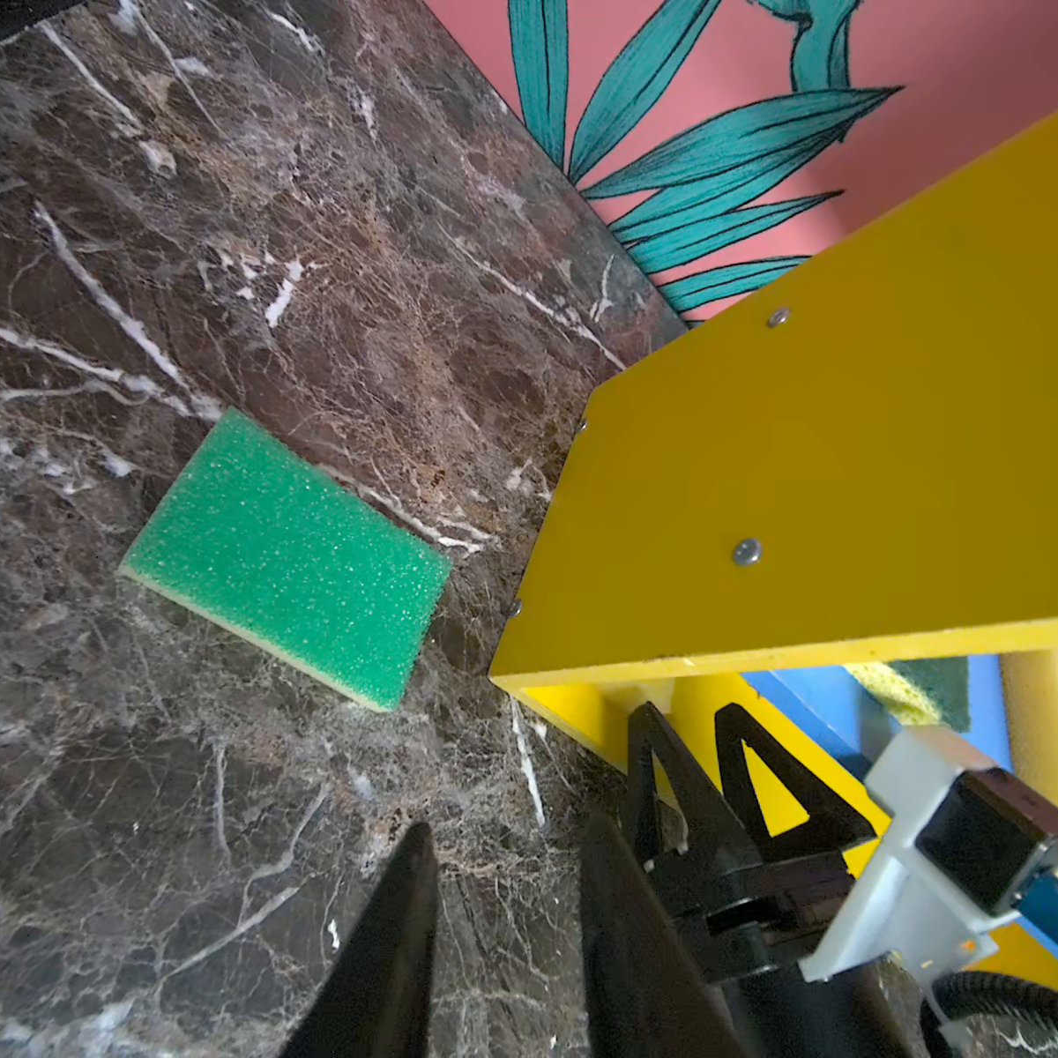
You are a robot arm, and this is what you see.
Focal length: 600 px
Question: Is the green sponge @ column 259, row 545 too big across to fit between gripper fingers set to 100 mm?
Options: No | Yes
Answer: No

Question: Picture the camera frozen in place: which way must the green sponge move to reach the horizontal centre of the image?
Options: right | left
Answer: right

